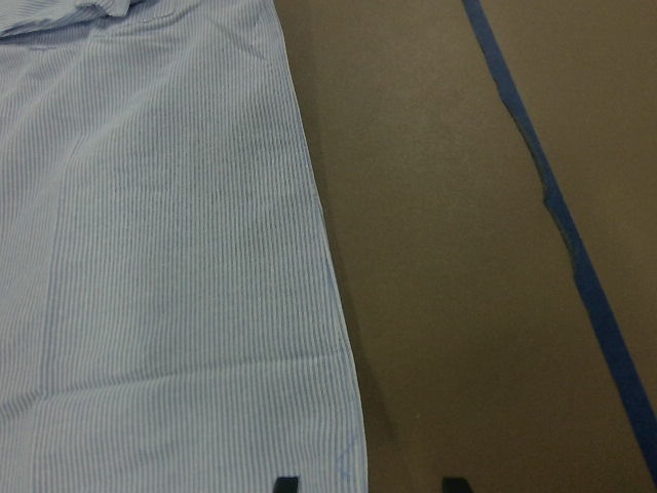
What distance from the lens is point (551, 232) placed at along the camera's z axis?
22.6 cm

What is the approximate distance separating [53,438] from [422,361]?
18.1 centimetres

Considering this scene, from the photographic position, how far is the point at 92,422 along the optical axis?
22.9 cm

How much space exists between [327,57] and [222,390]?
0.206 metres

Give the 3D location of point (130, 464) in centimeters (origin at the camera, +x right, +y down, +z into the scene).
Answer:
(-9.2, 10.1, 21.9)

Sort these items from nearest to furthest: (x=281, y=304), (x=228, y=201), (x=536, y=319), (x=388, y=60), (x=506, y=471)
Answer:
(x=506, y=471)
(x=536, y=319)
(x=281, y=304)
(x=228, y=201)
(x=388, y=60)

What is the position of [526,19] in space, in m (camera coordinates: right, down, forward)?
(0.115, -0.133, 0.279)

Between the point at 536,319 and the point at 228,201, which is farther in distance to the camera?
the point at 228,201

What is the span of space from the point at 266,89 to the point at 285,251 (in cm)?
10.8

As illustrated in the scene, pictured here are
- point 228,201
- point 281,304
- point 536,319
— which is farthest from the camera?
point 228,201

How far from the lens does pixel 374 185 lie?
254 millimetres

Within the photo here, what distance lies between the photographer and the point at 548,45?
0.268m

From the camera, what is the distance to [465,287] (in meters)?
0.224

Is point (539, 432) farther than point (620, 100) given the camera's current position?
No

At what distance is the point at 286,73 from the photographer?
0.959 ft

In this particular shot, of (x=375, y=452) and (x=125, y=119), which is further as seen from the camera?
(x=125, y=119)

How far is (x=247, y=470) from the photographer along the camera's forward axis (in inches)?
8.21

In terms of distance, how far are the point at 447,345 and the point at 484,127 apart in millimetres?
120

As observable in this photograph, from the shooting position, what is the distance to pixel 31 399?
240 millimetres

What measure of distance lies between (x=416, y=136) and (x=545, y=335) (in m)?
0.122

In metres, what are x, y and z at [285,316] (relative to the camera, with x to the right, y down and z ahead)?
(-0.022, 0.035, 0.233)

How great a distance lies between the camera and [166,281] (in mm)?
253

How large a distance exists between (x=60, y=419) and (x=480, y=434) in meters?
0.198
